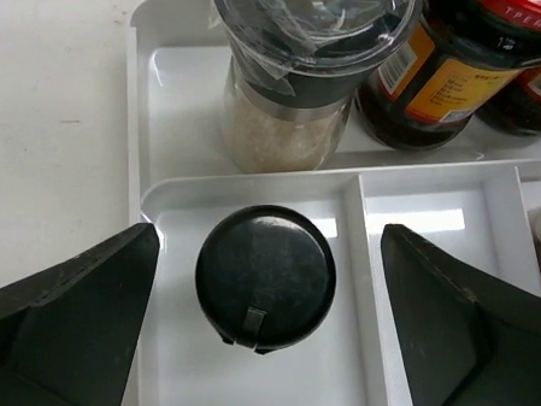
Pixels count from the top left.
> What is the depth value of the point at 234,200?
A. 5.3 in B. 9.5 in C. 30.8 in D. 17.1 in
B
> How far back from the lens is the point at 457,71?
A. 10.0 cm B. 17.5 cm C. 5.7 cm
B
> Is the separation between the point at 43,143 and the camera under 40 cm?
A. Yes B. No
A
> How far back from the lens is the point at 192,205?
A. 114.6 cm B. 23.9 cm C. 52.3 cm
B
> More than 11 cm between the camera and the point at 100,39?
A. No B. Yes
B
